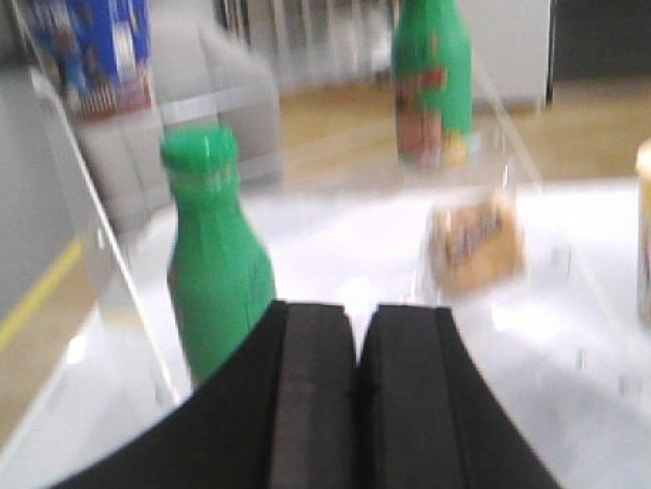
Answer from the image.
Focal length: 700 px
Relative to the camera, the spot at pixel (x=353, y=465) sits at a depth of 81mm.
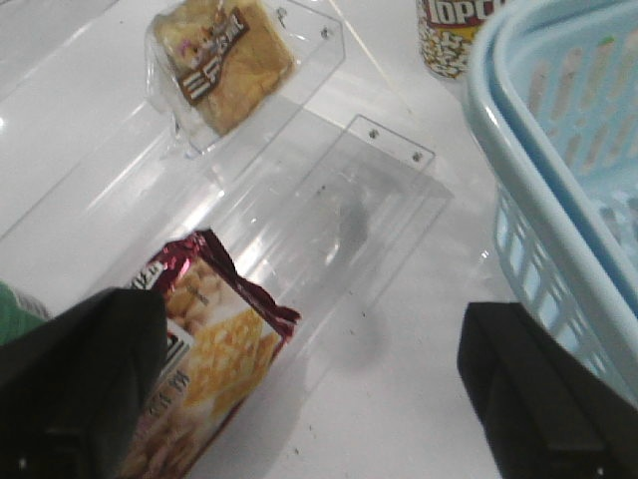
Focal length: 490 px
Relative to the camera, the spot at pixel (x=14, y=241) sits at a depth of 456mm.
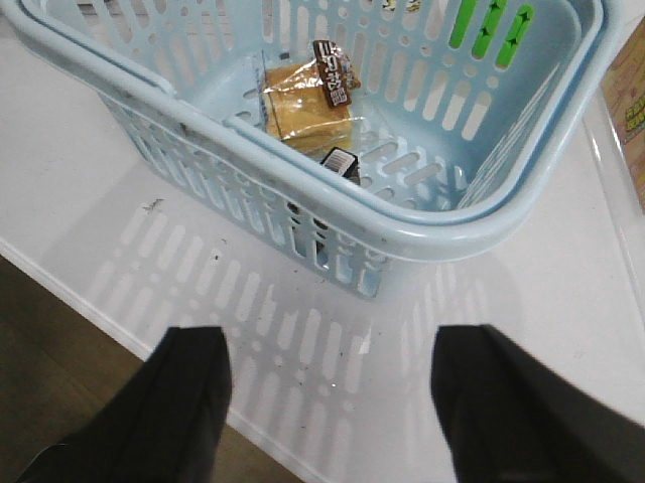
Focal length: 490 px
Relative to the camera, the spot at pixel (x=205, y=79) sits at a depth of 460mm.
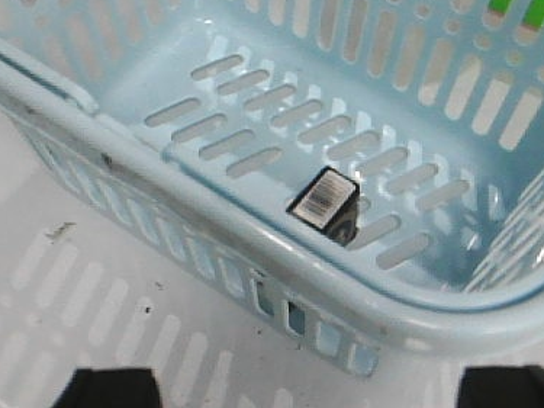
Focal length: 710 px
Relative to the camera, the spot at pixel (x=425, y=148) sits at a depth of 455mm.
